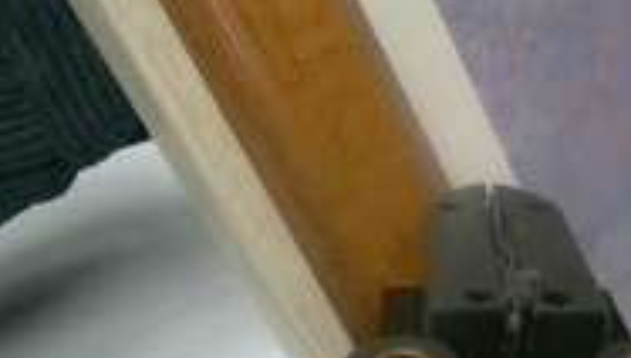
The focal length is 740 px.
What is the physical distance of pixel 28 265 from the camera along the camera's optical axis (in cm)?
29.4

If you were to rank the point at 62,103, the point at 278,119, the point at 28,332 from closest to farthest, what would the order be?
the point at 278,119 → the point at 62,103 → the point at 28,332

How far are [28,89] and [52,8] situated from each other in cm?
2.4

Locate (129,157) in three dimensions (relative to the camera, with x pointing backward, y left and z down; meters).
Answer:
(-0.332, 0.079, -0.009)

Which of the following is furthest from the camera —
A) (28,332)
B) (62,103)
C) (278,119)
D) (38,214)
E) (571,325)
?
(38,214)

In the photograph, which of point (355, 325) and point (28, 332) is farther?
point (28, 332)

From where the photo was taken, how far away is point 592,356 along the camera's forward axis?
7.4 centimetres

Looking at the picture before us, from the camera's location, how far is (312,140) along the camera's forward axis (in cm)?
9.8

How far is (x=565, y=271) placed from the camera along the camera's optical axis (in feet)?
0.265

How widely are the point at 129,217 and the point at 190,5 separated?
8.60 inches

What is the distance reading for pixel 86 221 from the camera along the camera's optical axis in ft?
1.001

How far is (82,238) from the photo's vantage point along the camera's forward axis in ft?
0.979

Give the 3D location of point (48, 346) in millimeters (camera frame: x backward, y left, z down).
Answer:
(-258, 88, 57)

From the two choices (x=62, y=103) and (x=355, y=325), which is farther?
(x=62, y=103)

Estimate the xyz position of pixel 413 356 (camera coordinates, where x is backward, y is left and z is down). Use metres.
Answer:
(-0.072, -0.010, 0.018)

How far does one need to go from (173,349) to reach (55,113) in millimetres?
81

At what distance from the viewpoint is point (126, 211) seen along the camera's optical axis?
0.997ft

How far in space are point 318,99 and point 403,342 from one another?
3.7 centimetres

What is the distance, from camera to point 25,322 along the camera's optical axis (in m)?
0.271

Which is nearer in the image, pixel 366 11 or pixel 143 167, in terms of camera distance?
pixel 366 11

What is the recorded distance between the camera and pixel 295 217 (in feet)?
0.317

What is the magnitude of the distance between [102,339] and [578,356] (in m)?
0.208

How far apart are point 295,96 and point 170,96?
0.052 ft
